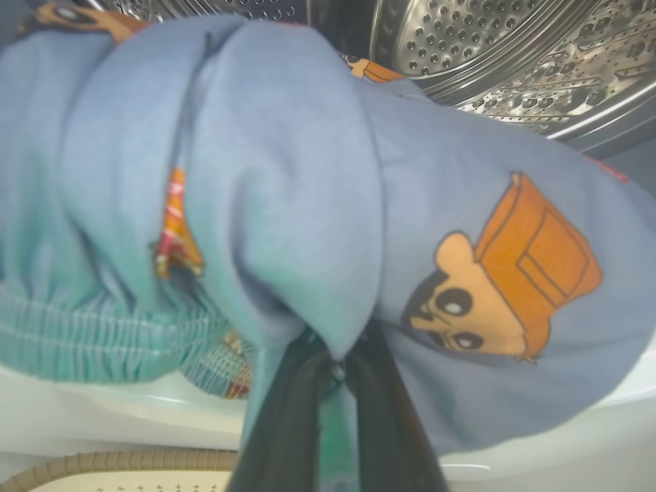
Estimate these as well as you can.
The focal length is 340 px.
Seen from the camera, the surface at (85,464) lies at a depth of 195 millimeters.
Measured from the camera, the surface at (87,460) is 197 millimeters away.
The offset in depth of the surface at (644,382) relative to the surface at (646,126) is 28 millimeters.
Relative to the camera, the surface at (51,473) sits at a depth of 186 millimeters.
The depth of the surface at (155,458) is 204 millimeters.
